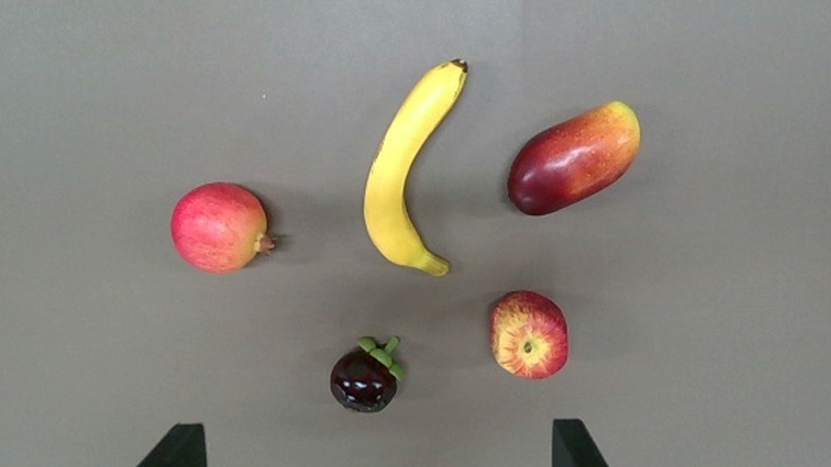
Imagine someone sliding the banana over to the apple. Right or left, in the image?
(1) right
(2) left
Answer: (1)
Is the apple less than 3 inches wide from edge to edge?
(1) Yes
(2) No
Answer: (1)
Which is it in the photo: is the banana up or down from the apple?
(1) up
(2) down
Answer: (1)
